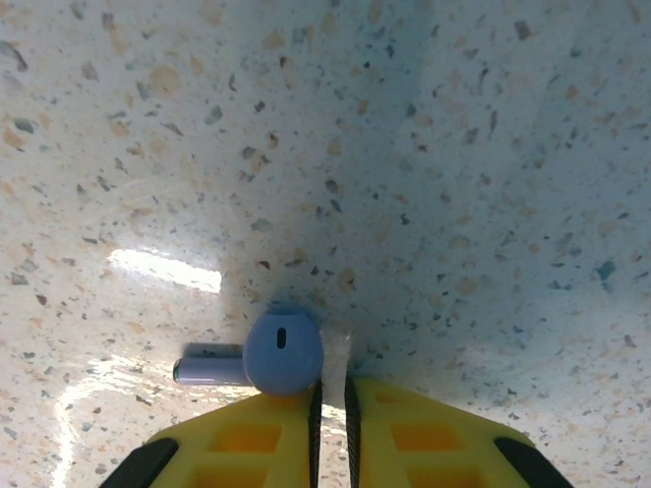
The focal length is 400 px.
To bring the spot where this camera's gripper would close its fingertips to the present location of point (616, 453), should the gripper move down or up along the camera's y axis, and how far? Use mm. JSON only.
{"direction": "down", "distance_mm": 18}

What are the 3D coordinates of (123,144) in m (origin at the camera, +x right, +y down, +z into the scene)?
(-0.035, -0.018, 0.067)

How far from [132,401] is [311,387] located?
0.147ft

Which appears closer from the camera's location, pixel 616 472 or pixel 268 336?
pixel 268 336

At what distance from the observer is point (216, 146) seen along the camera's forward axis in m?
0.07

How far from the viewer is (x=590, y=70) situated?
62mm

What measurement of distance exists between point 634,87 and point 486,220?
0.03 m

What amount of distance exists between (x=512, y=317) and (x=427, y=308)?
1.8 cm

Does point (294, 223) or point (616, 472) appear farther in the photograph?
point (616, 472)

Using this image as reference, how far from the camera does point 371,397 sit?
77 millimetres

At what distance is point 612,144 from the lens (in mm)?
67

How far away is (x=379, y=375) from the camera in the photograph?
9.0 centimetres

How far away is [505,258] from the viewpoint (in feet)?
0.25

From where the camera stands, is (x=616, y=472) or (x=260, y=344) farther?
(x=616, y=472)

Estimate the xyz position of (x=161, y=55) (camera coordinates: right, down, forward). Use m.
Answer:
(-0.026, -0.030, 0.061)

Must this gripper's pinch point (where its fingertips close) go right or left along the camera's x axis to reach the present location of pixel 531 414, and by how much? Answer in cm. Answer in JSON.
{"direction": "right", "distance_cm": 4.8}

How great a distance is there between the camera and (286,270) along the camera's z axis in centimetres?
7.8

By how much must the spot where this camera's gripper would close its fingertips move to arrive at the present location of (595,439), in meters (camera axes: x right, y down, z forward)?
(0.066, 0.014, 0.006)

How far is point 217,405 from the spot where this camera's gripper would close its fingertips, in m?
0.03

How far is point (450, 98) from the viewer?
0.210ft

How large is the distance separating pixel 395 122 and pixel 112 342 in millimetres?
74

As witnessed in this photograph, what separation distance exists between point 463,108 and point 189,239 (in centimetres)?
5.4

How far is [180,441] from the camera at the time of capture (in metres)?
0.06

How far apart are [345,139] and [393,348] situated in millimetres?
46

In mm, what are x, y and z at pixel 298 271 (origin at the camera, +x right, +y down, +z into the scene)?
(-6, 5, 78)
